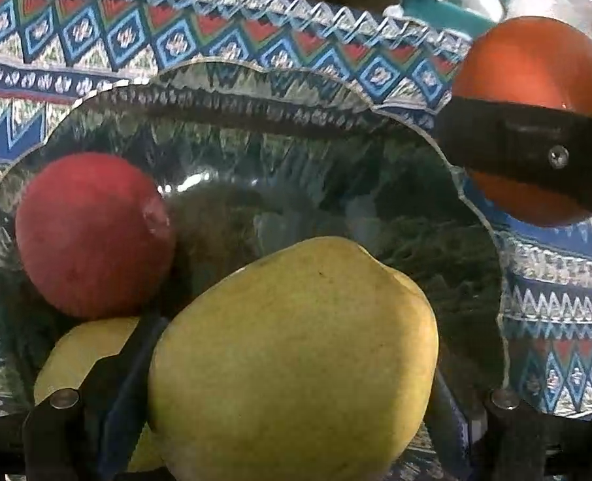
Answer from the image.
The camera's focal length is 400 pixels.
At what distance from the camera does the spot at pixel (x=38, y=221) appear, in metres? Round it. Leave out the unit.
0.13
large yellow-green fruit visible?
yes
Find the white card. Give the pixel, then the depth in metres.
not in the image
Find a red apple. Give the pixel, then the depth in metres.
(x=91, y=233), 0.14 m
